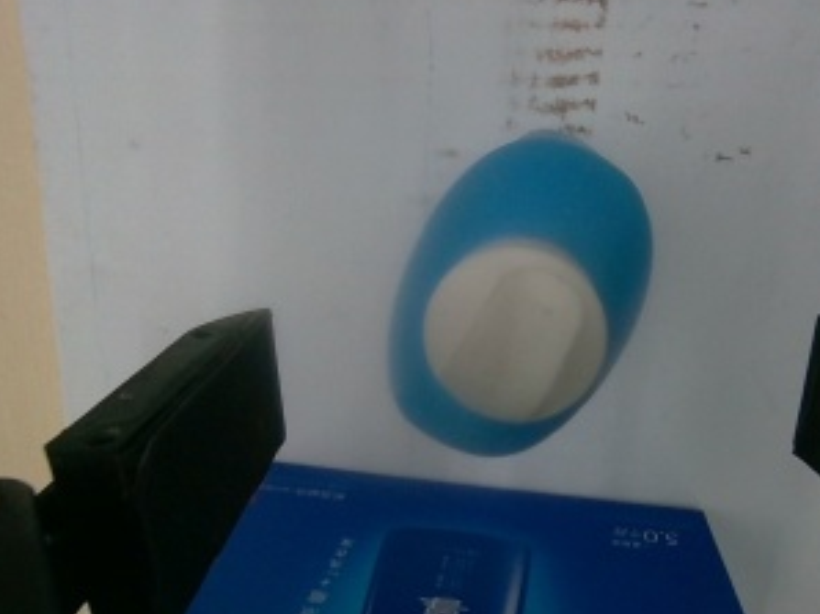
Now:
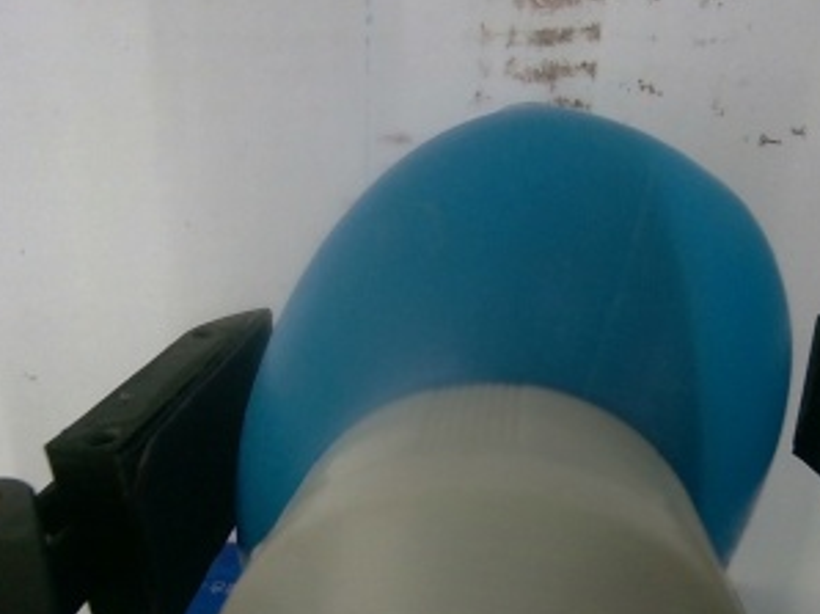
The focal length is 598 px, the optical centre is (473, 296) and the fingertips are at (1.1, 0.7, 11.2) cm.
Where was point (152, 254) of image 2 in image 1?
[264, 239]
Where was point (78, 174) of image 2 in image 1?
[214, 177]
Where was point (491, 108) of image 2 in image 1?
[519, 133]
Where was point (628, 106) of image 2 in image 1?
[619, 131]
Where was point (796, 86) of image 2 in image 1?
[742, 118]
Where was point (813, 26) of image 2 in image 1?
[753, 75]
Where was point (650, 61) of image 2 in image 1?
[635, 99]
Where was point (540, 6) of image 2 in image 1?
[555, 60]
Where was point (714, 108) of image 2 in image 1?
[682, 134]
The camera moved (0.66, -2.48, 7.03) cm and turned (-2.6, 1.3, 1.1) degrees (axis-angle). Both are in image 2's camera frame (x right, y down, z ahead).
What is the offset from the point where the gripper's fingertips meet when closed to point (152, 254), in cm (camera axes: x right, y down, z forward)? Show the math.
In image 1: (264, 239)
Lens distortion: small
Corrected for the turn = (264, 239) rotated by (2.6, -1.3, -1.1) degrees = (246, 215)
Parallax in x = 246 - 152 = 94 px
Pixels from centre = 246 - 473 = -227 px
Depth = (focal length * move right - pixels from centre * move ahead) / parallax = (598 * 0.66 - (-227) * 7.03) / 94 = (394.68 - (-1595.81)) / 94 = 1990.49 / 94 = 21.2 cm
Right of the camera = (x - centre x) * depth / focal length = (152 - 473) * 21.2 / 598 = -11.4 cm
Down from the camera = (y - centre y) * depth / focal length = (254 - 296) * 21.2 / 598 = -1.5 cm
Offset = (right, down, depth) - fingertips = (-11.4, -1.5, 21.2) - (1.1, 0.7, 11.2) = (-12.5, -2.2, 10.0) cm
Between the fingers? no
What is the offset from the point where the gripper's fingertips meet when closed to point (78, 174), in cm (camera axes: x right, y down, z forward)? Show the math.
In image 1: (214, 177)
Lens distortion: small
Corrected for the turn = (214, 177) rotated by (2.6, -1.3, -1.1) degrees = (192, 152)
Parallax in x = 192 - 78 = 114 px
Pixels from centre = 192 - 473 = -281 px
Depth = (focal length * move right - pixels from centre * move ahead) / parallax = (598 * 0.66 - (-281) * 7.03) / 114 = (394.68 - (-1975.43)) / 114 = 2370.11 / 114 = 20.8 cm
Right of the camera ~ -13.9 cm
Down from the camera ~ -4.3 cm
Offset = (right, down, depth) - fingertips = (-13.9, -4.3, 20.8) - (1.1, 0.7, 11.2) = (-15.0, -5.0, 9.6) cm
Between the fingers? no
